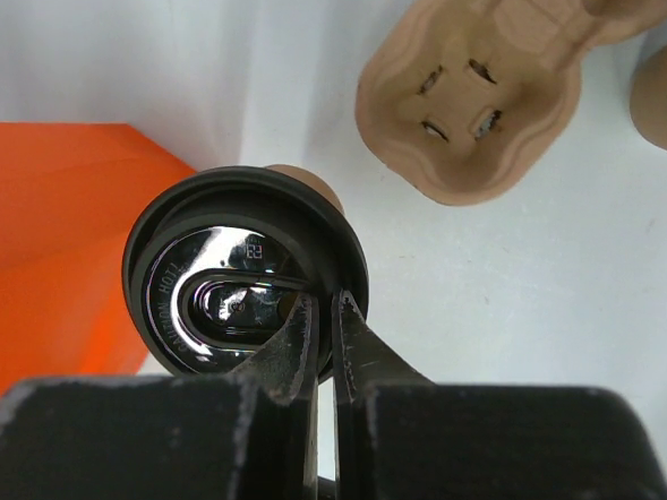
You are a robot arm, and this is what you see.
please estimate depth for point (613, 35)
Measure in cm. Reply in plain English. Answer: Seen from the camera, point (613, 35) lies at a depth of 21.9 centimetres.
please estimate depth for point (536, 264)
Measure in cm. Reply in plain English. Answer: Seen from the camera, point (536, 264) lies at a depth of 31.5 centimetres.
please estimate depth for point (279, 363)
Measure in cm. Reply in plain English. Answer: Seen from the camera, point (279, 363) lies at a depth of 8.5 centimetres.
please estimate depth for point (54, 130)
Measure in cm. Reply in plain English. Answer: Seen from the camera, point (54, 130) lies at a depth of 27.4 centimetres.
please estimate depth for point (97, 183)
Measure in cm. Reply in plain English. Answer: Seen from the camera, point (97, 183) lies at a depth of 25.2 centimetres.
please estimate depth for point (333, 294)
Measure in cm. Reply in plain English. Answer: Seen from the camera, point (333, 294) lies at a depth of 13.6 centimetres.
